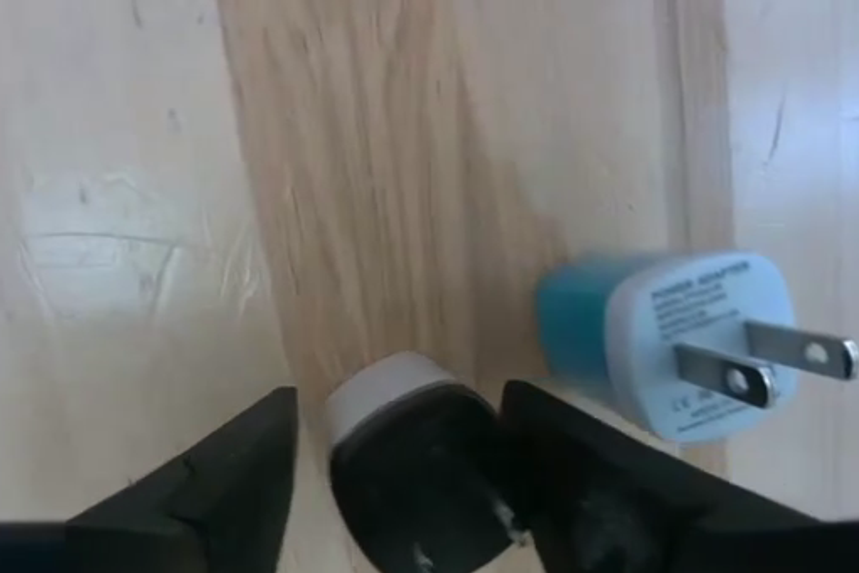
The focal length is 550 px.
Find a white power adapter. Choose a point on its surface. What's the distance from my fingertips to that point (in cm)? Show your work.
Where the fingertips would meet: pixel (406, 403), depth ≈ 11.0 cm
White power adapter: pixel (672, 337), depth ≈ 9.2 cm
Forward = object depth − fingertip depth = 9.2 − 11.0 = -1.8 cm
Right of the fingertips ≈ 4.4 cm
Down from the fingertips ≈ -1.4 cm
Straight-line distance = √(forward² + right² + down²) = √((-1.8)² + 4.4² + (-1.4)²) = 5.0 cm
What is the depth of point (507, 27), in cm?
11.8
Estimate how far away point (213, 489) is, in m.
0.06
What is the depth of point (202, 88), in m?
0.11
